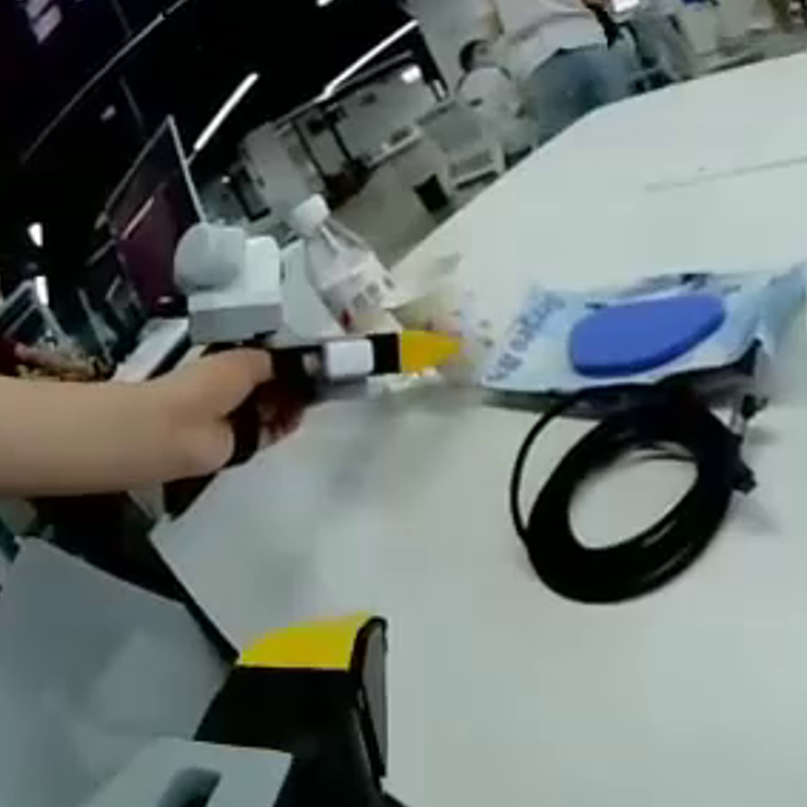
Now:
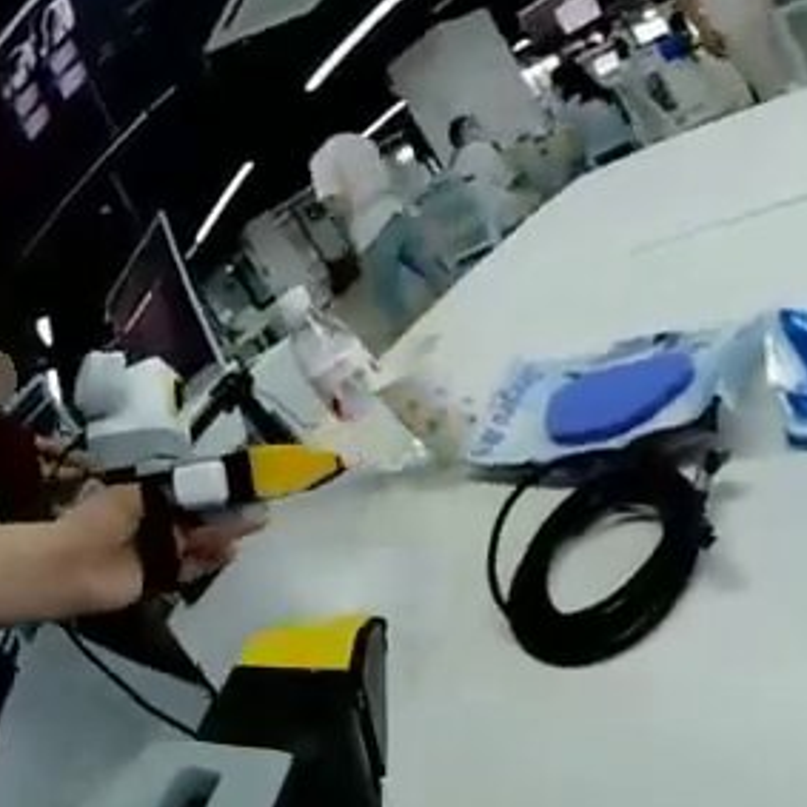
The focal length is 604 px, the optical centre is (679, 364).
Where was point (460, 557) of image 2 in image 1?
[480, 481]
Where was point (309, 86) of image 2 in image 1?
[321, 1]
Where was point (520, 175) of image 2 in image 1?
[527, 103]
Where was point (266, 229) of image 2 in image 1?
[265, 141]
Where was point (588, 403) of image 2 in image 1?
[613, 336]
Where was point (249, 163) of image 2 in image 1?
[254, 74]
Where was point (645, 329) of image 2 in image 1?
[671, 268]
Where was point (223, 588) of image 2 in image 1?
[217, 503]
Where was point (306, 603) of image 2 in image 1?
[302, 524]
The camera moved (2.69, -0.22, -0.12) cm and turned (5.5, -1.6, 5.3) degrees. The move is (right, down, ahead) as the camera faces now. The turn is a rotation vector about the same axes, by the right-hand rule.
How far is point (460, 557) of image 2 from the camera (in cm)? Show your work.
Same point in image 1: (480, 481)
Lens distortion: too large to triangulate
Depth ≈ 33.0 cm
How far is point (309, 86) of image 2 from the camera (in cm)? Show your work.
Same point in image 1: (321, 1)
Lens distortion: too large to triangulate
Depth ≈ 444.0 cm
